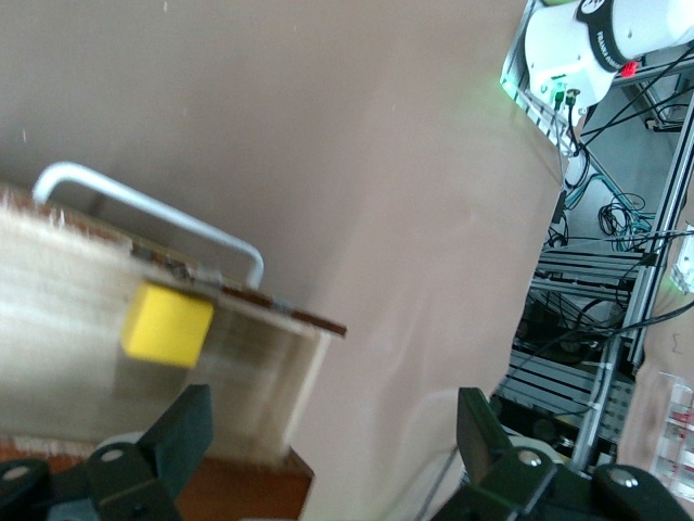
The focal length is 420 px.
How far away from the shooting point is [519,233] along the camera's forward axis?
31.46 inches

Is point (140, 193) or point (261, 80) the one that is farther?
point (261, 80)

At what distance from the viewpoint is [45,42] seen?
1.267 ft

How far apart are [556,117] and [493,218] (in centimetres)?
26.1

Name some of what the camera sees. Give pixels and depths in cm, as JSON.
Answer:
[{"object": "yellow cube", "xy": [165, 323], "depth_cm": 30.5}]

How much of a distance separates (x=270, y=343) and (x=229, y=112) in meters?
0.276

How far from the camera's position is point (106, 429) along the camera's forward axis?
315 mm

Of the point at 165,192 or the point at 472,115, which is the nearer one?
the point at 165,192

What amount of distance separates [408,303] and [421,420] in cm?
20.3

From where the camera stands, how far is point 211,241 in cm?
48.6

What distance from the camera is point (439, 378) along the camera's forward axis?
0.710 meters

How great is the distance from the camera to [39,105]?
388 millimetres

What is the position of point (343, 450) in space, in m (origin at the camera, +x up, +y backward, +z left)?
(-0.271, -0.612, 0.010)

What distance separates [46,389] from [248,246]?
0.258m

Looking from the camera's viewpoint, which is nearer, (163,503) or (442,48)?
(163,503)

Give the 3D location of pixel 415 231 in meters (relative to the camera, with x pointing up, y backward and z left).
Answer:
(0.052, -0.654, -0.102)

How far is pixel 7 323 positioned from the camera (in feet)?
0.929

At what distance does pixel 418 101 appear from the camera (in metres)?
0.635
